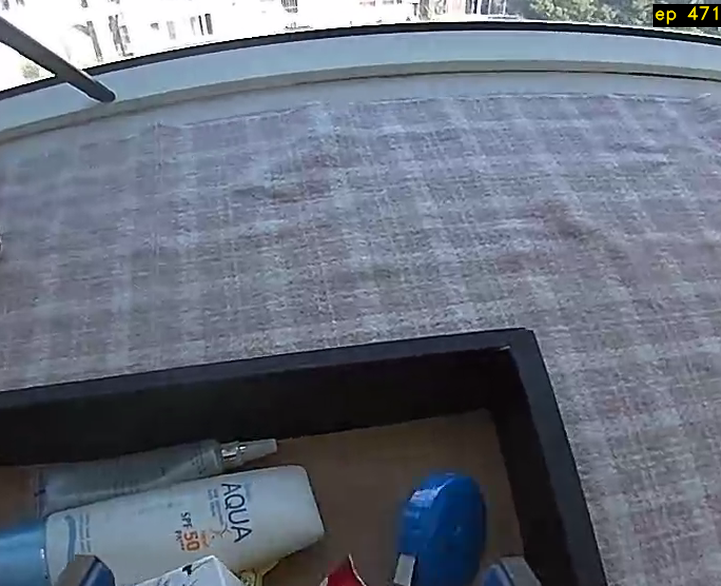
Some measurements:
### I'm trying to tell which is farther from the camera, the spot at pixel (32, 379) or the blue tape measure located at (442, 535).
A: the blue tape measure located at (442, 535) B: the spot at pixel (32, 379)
B

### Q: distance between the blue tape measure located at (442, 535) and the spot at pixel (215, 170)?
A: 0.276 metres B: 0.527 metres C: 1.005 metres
A

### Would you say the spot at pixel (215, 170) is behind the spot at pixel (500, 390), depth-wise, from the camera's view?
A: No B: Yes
B

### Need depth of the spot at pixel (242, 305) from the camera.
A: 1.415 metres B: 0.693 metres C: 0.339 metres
C

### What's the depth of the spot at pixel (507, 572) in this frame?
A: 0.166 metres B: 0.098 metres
B

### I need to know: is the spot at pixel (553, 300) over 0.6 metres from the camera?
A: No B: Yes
A

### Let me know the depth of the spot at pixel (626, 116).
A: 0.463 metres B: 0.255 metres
A

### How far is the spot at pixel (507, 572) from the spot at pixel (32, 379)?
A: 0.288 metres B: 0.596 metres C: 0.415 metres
A

